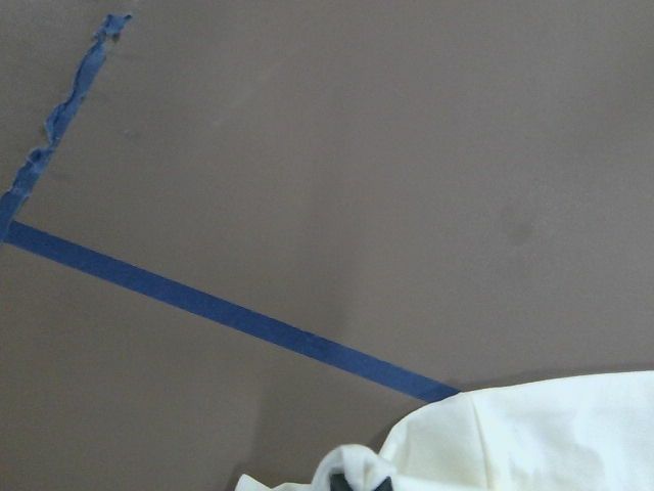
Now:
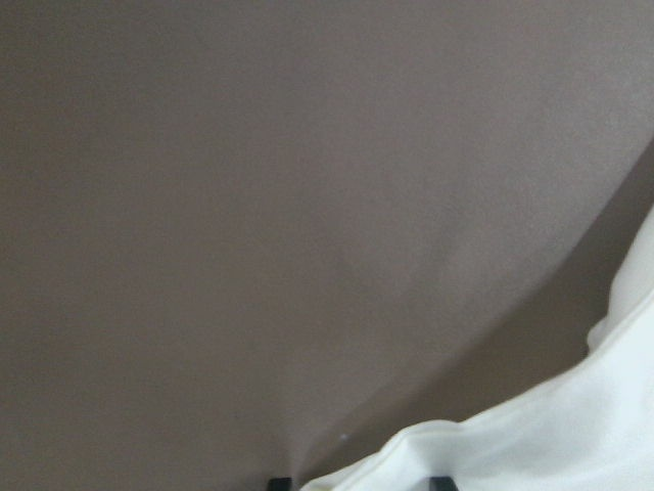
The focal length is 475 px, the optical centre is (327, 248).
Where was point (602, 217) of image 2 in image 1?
out of view
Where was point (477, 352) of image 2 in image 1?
out of view
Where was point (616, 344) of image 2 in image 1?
out of view
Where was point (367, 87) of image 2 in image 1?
out of view
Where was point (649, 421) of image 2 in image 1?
out of view
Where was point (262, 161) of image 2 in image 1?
out of view
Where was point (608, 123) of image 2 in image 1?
out of view
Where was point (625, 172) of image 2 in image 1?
out of view
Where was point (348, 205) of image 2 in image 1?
out of view
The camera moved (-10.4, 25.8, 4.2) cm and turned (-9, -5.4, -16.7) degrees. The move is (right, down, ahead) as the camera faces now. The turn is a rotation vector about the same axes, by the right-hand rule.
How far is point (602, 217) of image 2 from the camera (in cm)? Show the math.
In image 1: out of view, so can't triangulate
Depth by eye ~ 16.6 cm
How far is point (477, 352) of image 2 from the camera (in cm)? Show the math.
In image 1: out of view, so can't triangulate
Depth by eye ~ 16.2 cm
